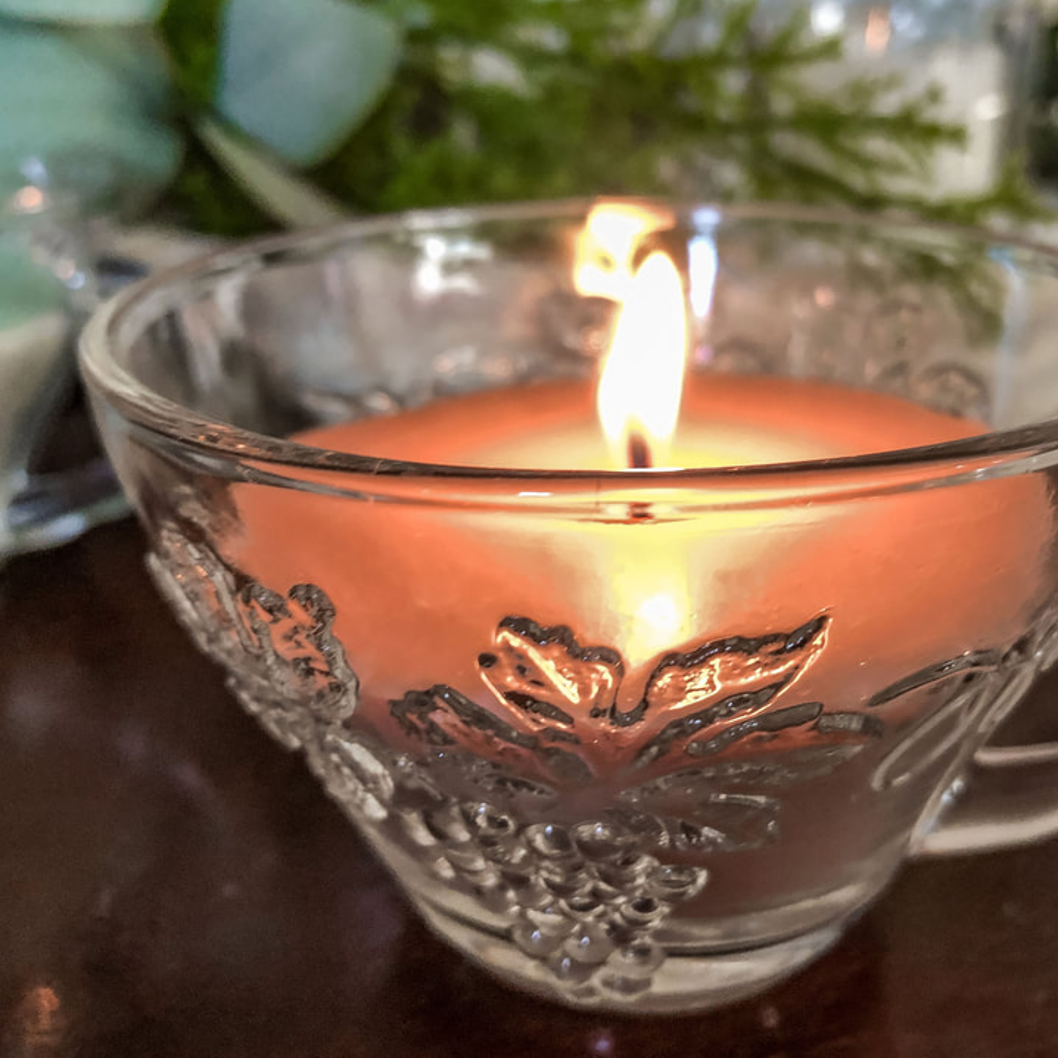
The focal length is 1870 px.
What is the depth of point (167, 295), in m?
0.194
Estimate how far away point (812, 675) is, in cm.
14.9
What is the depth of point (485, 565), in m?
0.143
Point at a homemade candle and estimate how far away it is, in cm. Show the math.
Location: (672, 593)
Endpoints: (239, 512), (1005, 650)
Apparent span = √((1005 − 239)² + (650 − 512)²) = 778 px
Real span ≈ 6.2 cm
Depth = focal length × real span ÷ apparent span = 1870 × 6.2 ÷ 778 = 14.9 cm
